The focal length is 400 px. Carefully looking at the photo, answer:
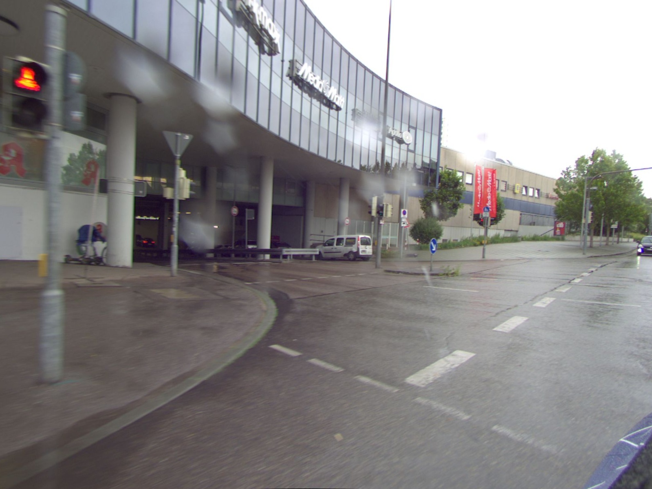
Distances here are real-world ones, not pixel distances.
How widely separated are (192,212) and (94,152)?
1420 inches

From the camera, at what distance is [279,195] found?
3458cm

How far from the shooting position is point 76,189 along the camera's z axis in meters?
13.5

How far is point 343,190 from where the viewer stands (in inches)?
1278

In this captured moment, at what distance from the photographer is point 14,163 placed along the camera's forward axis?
37.5 ft

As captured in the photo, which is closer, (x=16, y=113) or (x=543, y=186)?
(x=16, y=113)

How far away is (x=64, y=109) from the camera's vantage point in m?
3.51

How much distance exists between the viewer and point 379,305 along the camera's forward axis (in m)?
8.21

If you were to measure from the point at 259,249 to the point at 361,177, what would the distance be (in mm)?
12330

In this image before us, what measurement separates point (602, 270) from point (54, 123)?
20020 millimetres

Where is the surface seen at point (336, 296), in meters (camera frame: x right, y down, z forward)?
(0.23, 1.12, 9.09)

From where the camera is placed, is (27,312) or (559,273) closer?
(27,312)

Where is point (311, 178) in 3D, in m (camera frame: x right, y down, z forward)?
(-1.27, -5.48, 34.66)

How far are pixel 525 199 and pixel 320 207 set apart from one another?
42489 mm

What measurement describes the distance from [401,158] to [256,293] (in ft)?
86.1

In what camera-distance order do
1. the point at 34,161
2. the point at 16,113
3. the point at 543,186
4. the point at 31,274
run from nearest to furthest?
the point at 16,113
the point at 31,274
the point at 34,161
the point at 543,186

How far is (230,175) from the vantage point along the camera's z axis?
3149 cm

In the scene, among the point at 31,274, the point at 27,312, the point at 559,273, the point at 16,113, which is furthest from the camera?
the point at 559,273

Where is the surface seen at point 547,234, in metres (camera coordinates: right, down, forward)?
(28.92, -1.32, 54.36)

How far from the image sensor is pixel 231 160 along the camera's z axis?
26.3 metres

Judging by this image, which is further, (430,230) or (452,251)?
(430,230)

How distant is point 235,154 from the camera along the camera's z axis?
2365 cm

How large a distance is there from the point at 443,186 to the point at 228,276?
31451 millimetres
